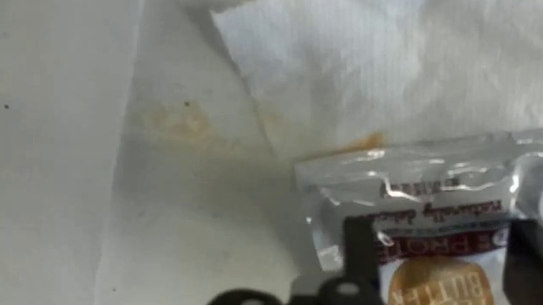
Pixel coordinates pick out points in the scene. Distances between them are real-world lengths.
> Distance from point column 257, row 282 to point column 137, row 270? Tell me briefly.
About 4.3 centimetres, straight-line.
> Distance of point column 156, row 236 relative to point column 448, row 175? Tell me briefly.
About 9.9 centimetres apart.
> Quick one: point column 448, row 175 nearer the lens than point column 257, row 282?
Yep.
> Between point column 78, row 180 and point column 153, row 152, how far is it? Tell me briefly.
Roughly 2.9 centimetres in a straight line.
> Find the distance between point column 78, row 180 and the camera. Answer in a sentence.
It's roughly 21.1 centimetres from the lens.
> Give me the range from the camera to point column 156, row 236. Tell me briefly.
Roughly 21.3 centimetres.
